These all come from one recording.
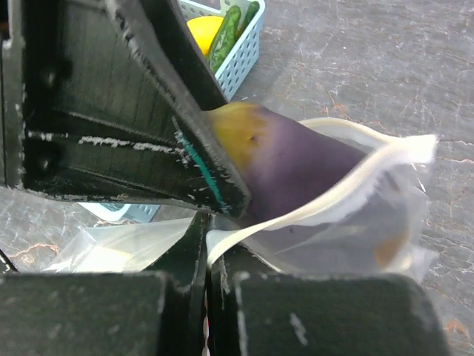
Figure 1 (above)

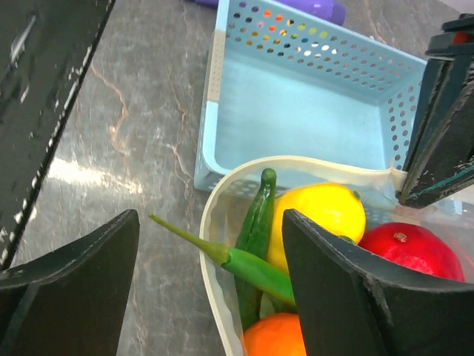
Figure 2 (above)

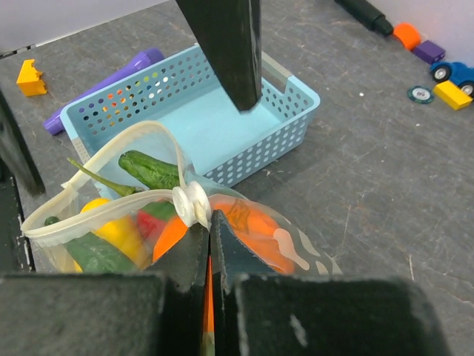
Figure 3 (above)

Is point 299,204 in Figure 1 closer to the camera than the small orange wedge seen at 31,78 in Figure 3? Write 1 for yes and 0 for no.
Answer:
1
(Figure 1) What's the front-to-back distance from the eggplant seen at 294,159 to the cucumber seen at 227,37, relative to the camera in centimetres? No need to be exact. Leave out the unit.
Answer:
23
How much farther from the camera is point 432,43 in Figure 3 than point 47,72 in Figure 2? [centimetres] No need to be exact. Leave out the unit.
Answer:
29
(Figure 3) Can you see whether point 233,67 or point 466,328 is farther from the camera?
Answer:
point 466,328
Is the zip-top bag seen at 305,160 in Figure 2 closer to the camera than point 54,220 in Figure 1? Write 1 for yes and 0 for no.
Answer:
1
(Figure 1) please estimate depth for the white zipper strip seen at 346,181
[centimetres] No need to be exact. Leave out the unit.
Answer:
14
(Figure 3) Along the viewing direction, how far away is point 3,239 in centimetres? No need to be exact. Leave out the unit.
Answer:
40
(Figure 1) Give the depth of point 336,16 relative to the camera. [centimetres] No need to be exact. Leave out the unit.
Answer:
45
